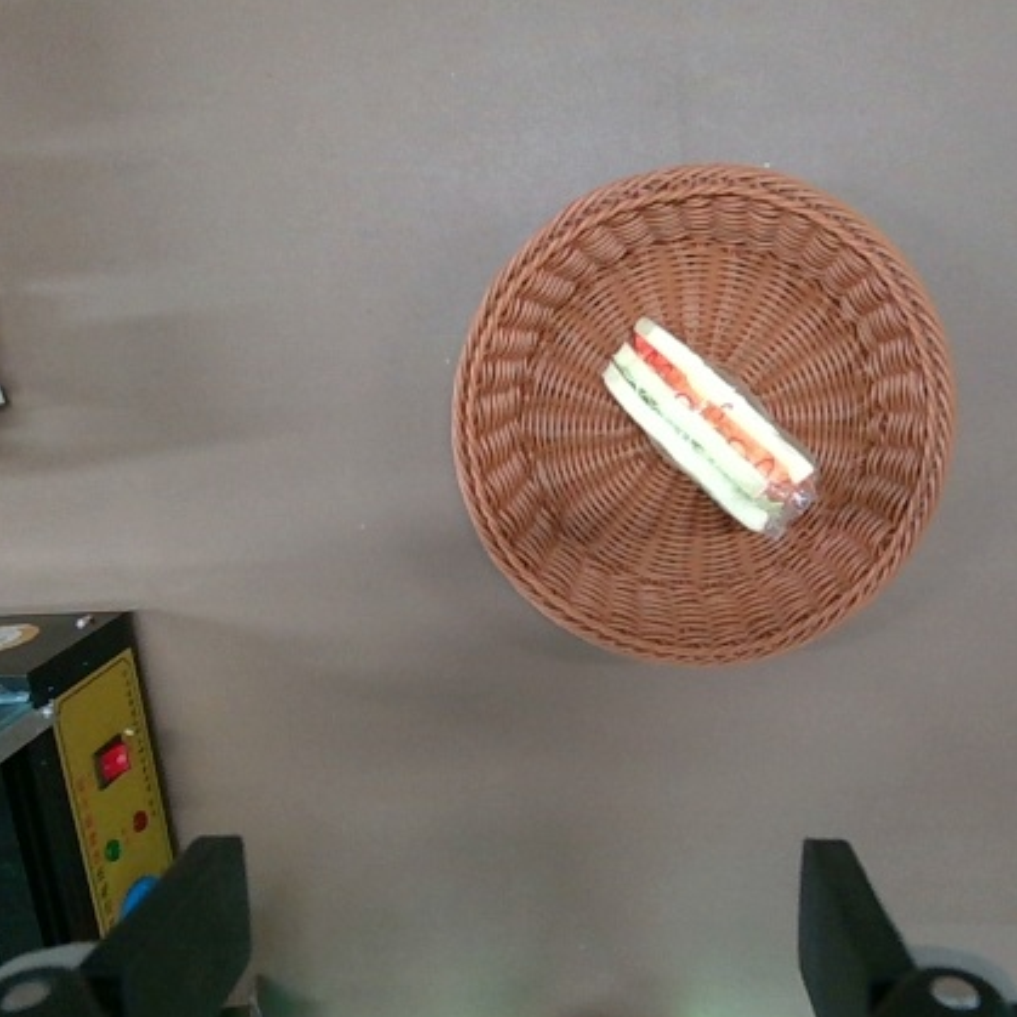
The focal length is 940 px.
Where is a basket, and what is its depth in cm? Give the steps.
Pixel: (547, 566)
Opposite edges: (452, 415), (955, 415)
Span in the image = 955 − 452 = 503 px
Physical span ≈ 29.2 cm
Depth = focal length × physical span / span in the image = 940 × 29.2 / 503 = 54.6 cm
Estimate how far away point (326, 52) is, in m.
0.553
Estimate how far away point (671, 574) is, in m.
0.616
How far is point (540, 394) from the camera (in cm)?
58.9
